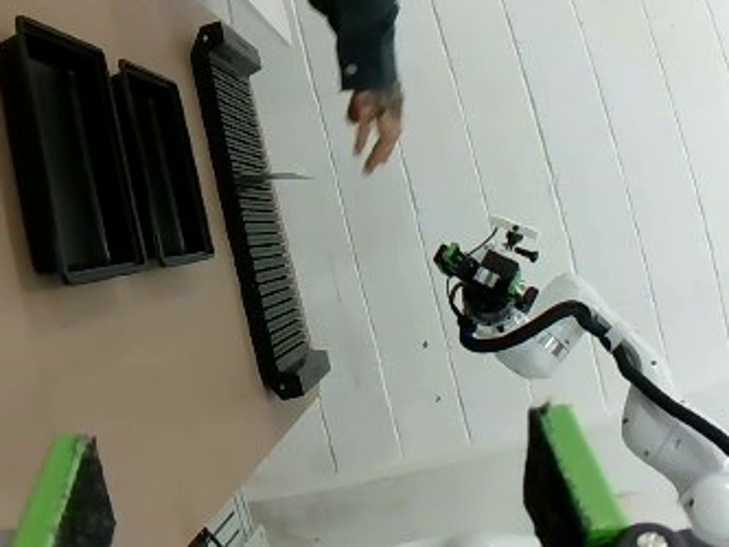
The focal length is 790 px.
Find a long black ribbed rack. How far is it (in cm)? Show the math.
Position in the image: (222, 57)
Edges: (215, 25), (300, 394)
Apparent span = sqrt((300 - 215)^2 + (394 - 25)^2) = 379 px
True span ≈ 46.7 cm
Depth = focal length * true span / apparent span = 790 * 46.7 / 379 = 97.3 cm
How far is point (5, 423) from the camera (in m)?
0.428
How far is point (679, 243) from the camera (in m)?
1.964
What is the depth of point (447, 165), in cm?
209.5
